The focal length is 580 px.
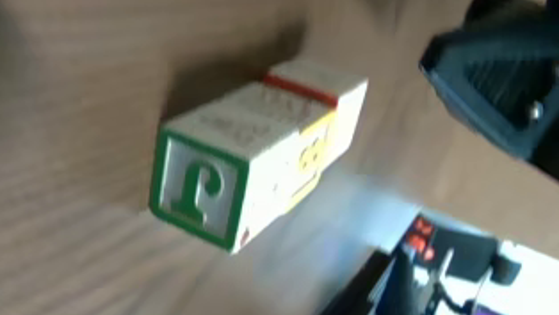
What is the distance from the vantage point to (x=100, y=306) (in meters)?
0.166

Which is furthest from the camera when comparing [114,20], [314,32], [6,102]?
[314,32]

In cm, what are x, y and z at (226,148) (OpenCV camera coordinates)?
(-1.4, -0.2, 15.5)

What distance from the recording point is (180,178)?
0.528 feet

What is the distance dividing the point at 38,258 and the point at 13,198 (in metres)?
0.021

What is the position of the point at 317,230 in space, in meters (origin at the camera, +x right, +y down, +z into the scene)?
(0.023, 0.046, 0.370)

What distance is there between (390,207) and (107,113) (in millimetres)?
497

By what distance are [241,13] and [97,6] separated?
66mm

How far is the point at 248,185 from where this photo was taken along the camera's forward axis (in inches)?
6.07

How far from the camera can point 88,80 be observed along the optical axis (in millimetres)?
126

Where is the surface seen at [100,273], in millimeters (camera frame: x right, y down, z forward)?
(-51, 33, 159)

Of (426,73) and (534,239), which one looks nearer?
(426,73)

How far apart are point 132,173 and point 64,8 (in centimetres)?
5.6

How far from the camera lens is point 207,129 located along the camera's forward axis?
0.536 ft

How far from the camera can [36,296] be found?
136mm

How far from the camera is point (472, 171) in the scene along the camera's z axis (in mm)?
846

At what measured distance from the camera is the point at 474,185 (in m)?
0.850

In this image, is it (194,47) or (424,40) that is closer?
(194,47)

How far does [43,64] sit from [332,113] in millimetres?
105

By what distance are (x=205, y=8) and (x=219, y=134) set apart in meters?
0.036

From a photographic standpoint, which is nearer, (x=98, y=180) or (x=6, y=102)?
(x=6, y=102)

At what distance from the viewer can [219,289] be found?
250mm

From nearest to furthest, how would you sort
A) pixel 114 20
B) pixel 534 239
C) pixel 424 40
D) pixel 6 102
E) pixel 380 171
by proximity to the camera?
pixel 6 102, pixel 114 20, pixel 424 40, pixel 380 171, pixel 534 239
